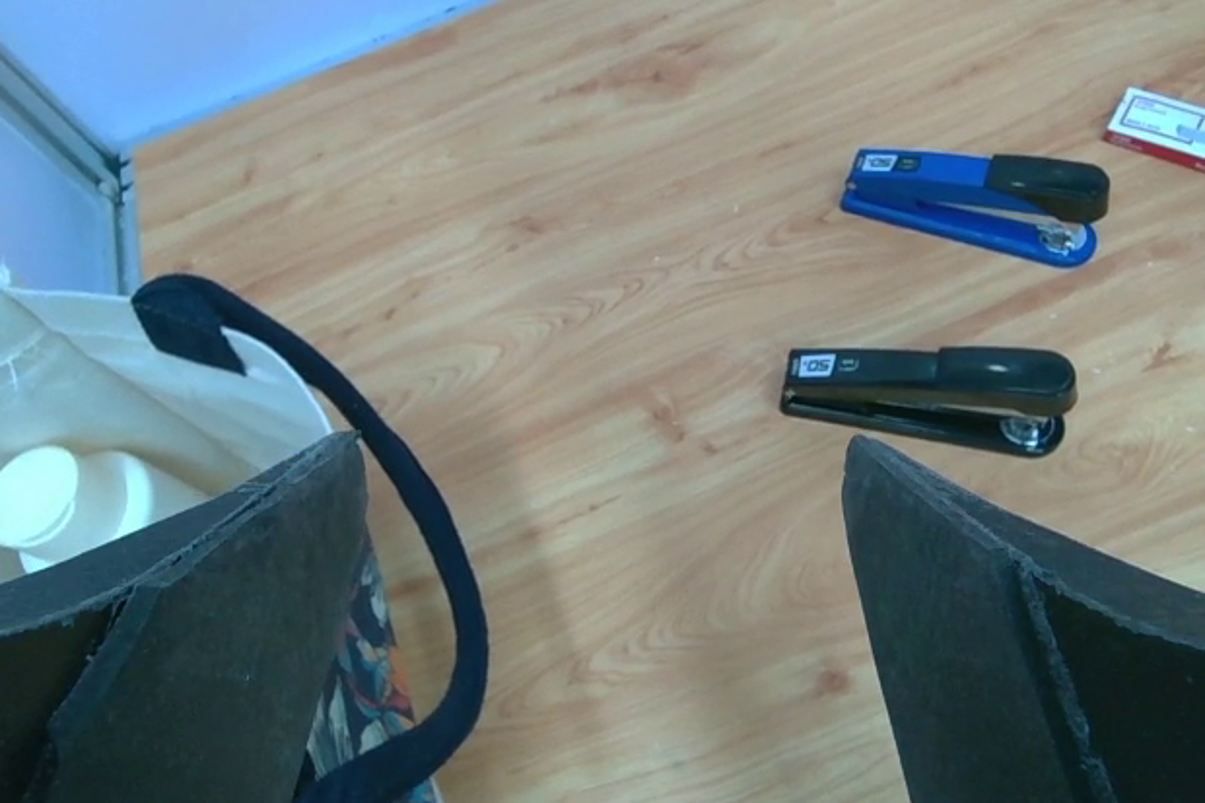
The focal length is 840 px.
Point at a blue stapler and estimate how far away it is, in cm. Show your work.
Location: (1015, 205)
Opposite edges: (856, 161), (1095, 221)
Size in pixels = sqrt((1095 - 856)**2 + (221 - 161)**2) = 246 px
Real size ~ 14.0 cm
Depth = focal length * real size / size in pixels = 840 * 14.0 / 246 = 47.8 cm
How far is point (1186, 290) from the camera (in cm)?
48.7
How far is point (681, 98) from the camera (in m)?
0.626
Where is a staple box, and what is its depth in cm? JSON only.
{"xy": [1163, 127], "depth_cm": 52.7}
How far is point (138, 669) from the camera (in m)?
0.075
